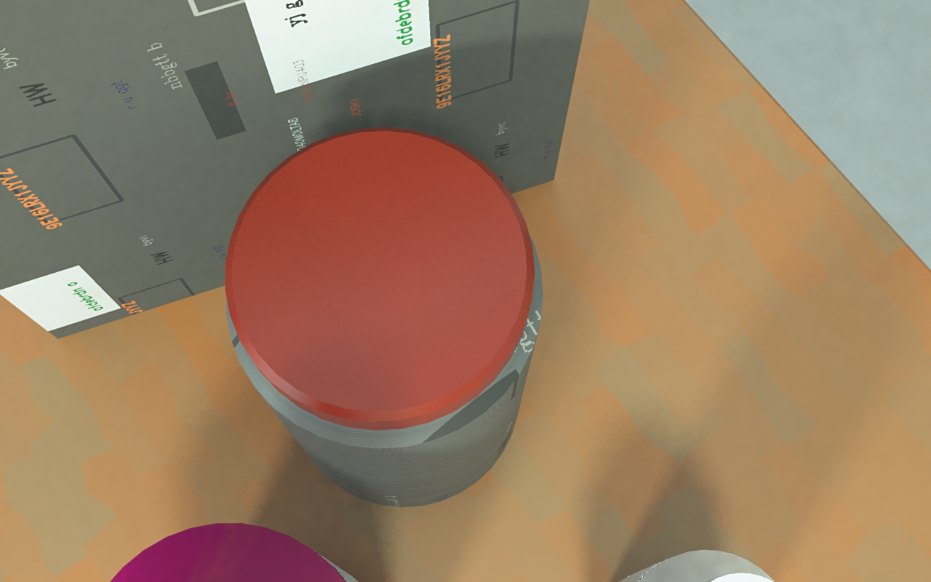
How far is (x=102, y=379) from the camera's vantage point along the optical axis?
0.424 metres

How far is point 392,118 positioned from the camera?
350 millimetres

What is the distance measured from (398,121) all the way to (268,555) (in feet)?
0.470

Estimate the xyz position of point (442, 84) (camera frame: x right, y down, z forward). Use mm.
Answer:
(-7, -60, 340)

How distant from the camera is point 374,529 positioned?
0.408m

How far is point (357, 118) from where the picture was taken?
1.124 feet

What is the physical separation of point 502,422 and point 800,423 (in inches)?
5.43

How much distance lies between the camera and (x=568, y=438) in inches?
16.46

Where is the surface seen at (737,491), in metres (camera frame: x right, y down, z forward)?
(0.096, 0.071, 0.413)

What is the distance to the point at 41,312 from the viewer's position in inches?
15.70

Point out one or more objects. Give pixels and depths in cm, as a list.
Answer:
- jar (387, 310): 27.6 cm

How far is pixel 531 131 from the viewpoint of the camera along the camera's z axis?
1.295 ft

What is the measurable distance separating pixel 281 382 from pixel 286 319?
0.015 m

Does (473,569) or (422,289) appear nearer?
(422,289)

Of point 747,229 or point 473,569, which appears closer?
point 473,569

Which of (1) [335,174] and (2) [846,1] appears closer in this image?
(1) [335,174]

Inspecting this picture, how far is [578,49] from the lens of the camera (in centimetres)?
34.9

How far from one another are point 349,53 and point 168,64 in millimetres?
48
